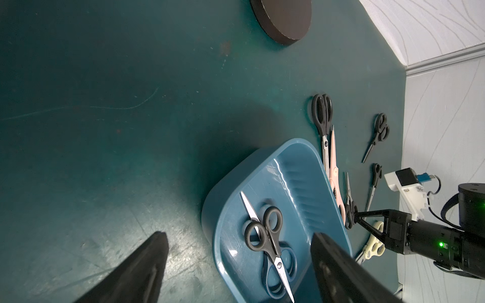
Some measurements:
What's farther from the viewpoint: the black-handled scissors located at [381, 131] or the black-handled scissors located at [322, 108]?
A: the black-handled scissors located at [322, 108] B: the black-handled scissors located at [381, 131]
B
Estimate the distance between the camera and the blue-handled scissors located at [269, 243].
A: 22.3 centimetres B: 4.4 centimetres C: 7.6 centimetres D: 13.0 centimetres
A
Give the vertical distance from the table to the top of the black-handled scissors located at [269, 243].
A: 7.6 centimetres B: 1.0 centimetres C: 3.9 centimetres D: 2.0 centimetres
D
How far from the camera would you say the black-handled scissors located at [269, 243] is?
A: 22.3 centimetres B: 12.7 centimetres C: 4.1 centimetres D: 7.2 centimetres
A
